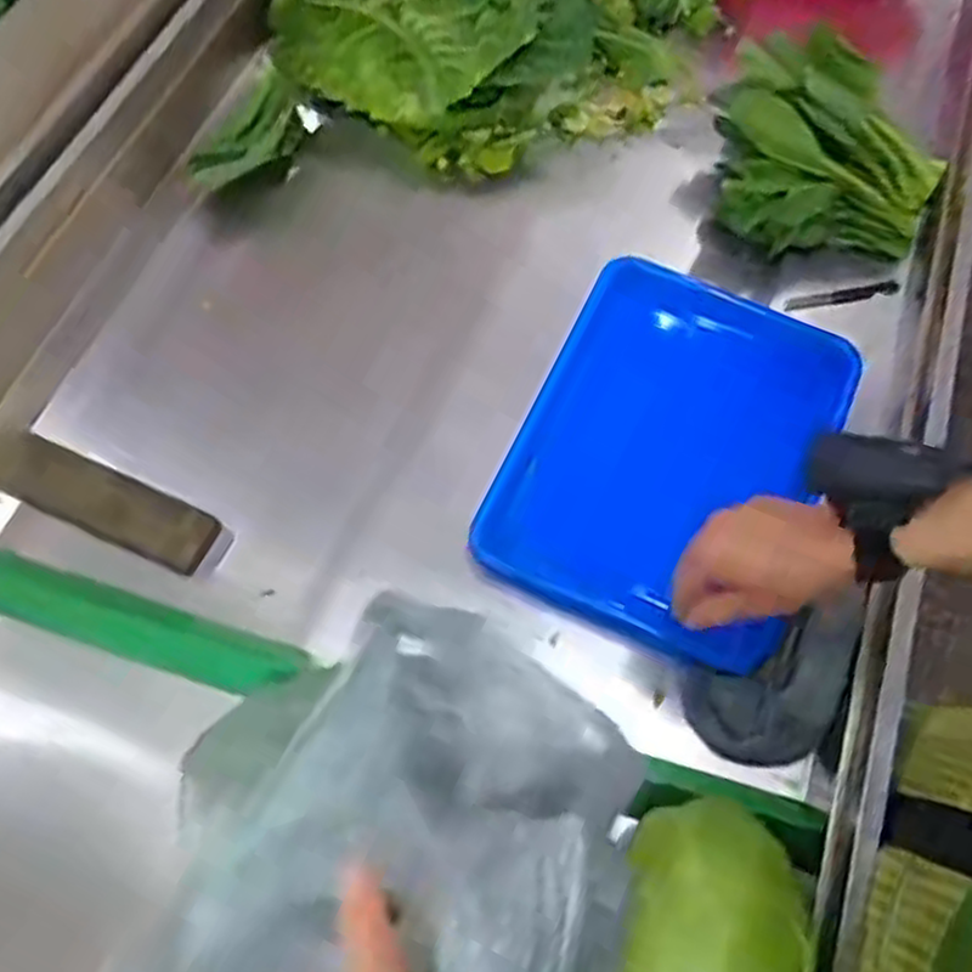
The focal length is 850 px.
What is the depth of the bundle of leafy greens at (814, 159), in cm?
82.7
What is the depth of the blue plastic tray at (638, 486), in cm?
72.1
